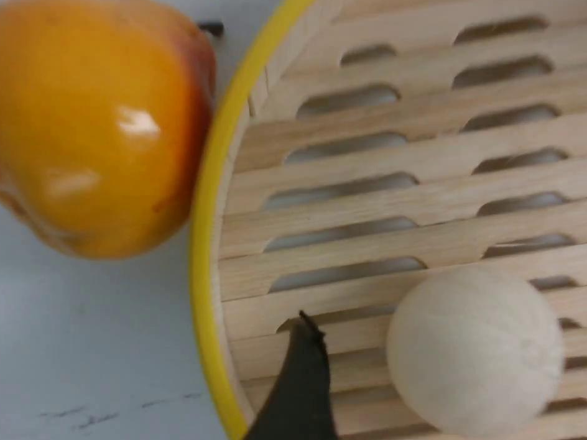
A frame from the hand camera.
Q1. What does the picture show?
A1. A pale, rounded bun-like item sits on a slatted round tray with a yellow rim, next to a shiny orange fruit or vegetable on a light surface, with a dark gripper tip at the bottom.

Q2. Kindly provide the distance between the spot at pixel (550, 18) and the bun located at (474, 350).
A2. 12.1 cm

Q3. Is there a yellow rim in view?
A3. Yes, a yellow rim curves through the photo.

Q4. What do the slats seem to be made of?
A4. Wood or bamboo

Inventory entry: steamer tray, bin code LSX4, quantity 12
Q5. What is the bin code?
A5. LSX4

